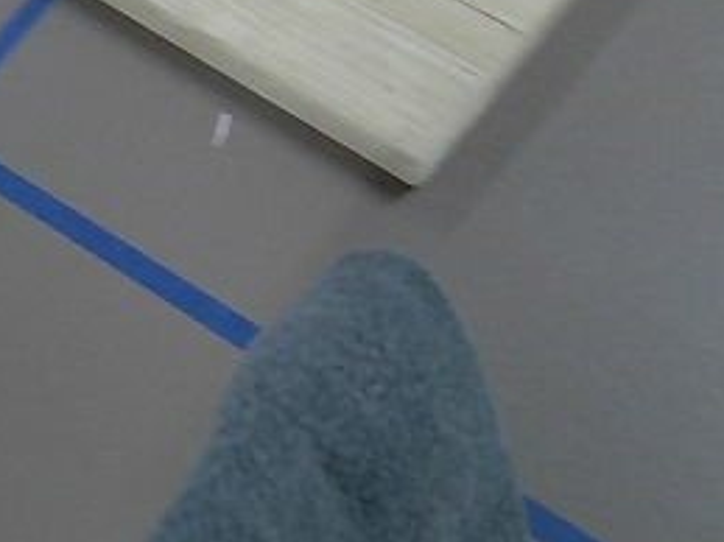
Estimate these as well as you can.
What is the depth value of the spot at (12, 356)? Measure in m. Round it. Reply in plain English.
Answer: The camera is 0.42 m from the spot at (12, 356).
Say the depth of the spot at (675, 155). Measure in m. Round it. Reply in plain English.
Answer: About 0.46 m from the camera.
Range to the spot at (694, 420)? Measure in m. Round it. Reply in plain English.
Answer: It's about 0.42 m away.
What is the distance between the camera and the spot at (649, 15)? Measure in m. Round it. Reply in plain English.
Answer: About 0.48 m from the camera.
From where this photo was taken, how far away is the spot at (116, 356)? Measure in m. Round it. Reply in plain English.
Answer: That's 0.42 m.
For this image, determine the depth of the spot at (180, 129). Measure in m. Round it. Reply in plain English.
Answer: Around 0.46 m.
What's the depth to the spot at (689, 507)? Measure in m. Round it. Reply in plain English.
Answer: About 0.40 m from the camera.
